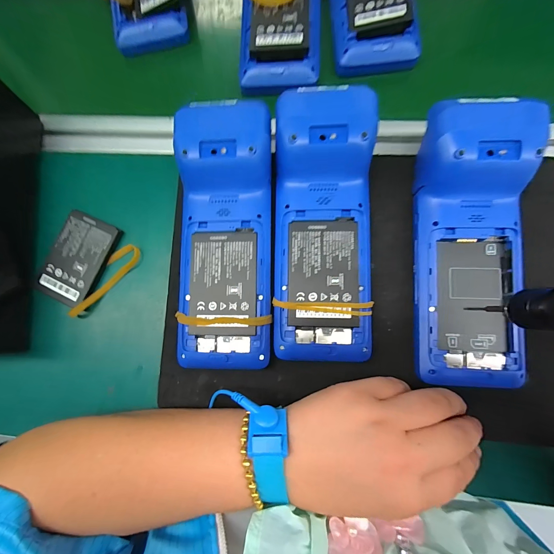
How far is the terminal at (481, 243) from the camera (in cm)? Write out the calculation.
Edge pixels: (487, 99), (459, 387)
Actual size: about 23.2 cm
Size in pixels = sqrt((487 - 459)^2 + (387 - 99)^2) = 289 px
Focal length: about 290 px
Depth = focal length * actual size / size in pixels = 290 * 23.2 / 289 = 23.3 cm
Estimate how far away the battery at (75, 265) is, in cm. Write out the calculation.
Edge pixels: (100, 219), (57, 300)
Actual size: about 9.2 cm
Size in pixels = sqrt((100 - 57)^2 + (300 - 219)^2) = 92 px
Depth = focal length * actual size / size in pixels = 290 * 9.2 / 92 = 29.0 cm
